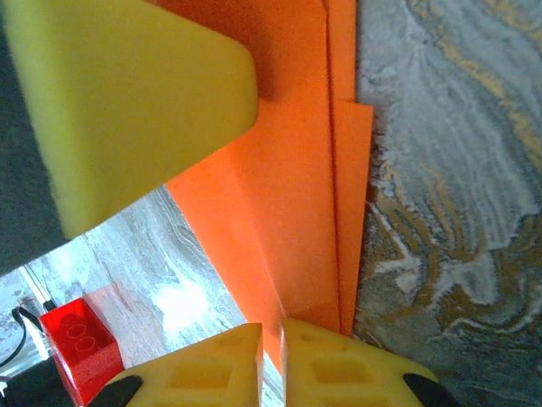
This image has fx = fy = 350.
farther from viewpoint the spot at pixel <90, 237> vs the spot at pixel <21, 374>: the spot at pixel <21, 374>
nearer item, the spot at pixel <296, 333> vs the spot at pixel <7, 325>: the spot at pixel <296, 333>
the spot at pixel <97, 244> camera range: 20.0cm
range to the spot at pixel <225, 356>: 7.1cm
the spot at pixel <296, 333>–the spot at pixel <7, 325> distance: 74.9cm
